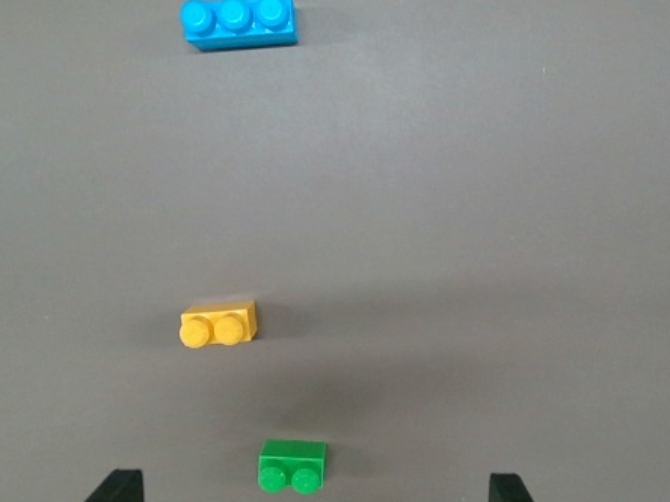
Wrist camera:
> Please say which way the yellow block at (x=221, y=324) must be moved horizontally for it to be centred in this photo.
right
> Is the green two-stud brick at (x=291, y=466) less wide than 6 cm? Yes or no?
yes
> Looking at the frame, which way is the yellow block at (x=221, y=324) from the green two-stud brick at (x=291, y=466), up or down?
up
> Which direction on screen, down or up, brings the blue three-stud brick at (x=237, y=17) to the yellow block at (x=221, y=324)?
down
